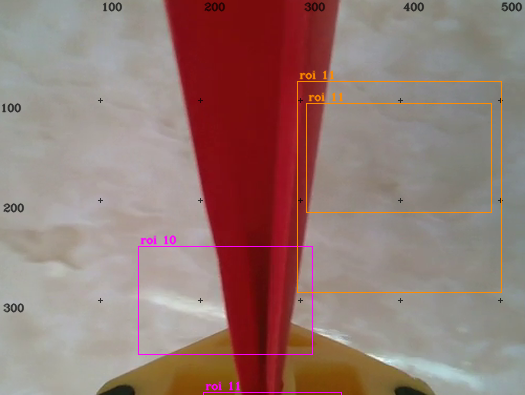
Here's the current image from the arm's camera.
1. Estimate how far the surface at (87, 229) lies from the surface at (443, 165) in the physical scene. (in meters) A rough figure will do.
0.24
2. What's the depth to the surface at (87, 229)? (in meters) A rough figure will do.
0.27
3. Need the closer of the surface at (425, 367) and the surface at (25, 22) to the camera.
surface at (425, 367)
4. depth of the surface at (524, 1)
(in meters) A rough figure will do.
0.30
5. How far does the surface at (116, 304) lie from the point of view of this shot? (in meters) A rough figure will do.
0.25
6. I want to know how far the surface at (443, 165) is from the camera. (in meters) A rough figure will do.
0.27
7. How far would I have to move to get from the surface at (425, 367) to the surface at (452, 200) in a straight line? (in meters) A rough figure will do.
0.10
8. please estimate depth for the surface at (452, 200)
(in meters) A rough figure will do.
0.26
